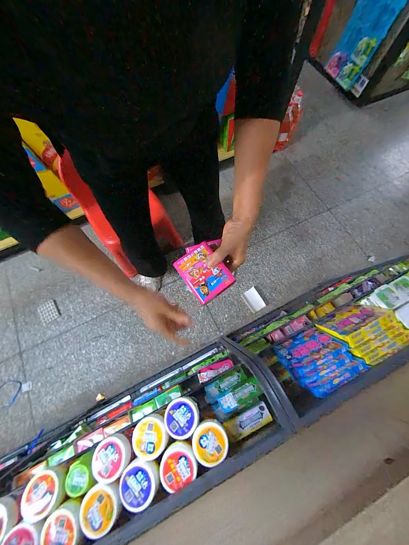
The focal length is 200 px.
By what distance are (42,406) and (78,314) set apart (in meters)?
0.466

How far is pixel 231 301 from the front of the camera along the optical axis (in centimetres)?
111.4

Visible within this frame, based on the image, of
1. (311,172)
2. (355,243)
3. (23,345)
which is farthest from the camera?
(311,172)

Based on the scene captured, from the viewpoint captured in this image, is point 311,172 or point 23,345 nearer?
point 23,345

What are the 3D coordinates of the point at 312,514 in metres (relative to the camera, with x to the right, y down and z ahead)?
(0.108, 0.242, 0.196)

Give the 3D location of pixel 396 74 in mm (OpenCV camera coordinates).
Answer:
(1412, -1455, 1436)

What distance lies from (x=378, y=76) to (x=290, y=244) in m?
1.423

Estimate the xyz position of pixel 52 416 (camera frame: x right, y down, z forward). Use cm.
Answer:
(-75.6, 71.5, 97.4)

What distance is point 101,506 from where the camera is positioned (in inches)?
10.97

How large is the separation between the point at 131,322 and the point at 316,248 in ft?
3.890

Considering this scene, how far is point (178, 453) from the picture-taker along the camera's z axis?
0.966 feet

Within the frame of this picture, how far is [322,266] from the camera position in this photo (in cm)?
116.4

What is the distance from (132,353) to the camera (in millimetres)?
1042

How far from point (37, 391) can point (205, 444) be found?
115.7cm

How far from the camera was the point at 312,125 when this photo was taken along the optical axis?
1.527m

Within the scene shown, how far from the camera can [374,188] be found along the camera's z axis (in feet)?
4.410

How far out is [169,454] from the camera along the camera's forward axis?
295 mm

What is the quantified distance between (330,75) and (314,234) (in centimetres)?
139.5

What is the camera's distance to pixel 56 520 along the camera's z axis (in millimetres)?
277

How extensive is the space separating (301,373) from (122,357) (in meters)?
0.959

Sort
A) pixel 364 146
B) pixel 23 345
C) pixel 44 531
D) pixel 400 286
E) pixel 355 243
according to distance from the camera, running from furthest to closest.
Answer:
pixel 364 146 > pixel 355 243 > pixel 23 345 > pixel 400 286 > pixel 44 531

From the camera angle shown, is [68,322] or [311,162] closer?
[68,322]

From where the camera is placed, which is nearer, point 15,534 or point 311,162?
point 15,534
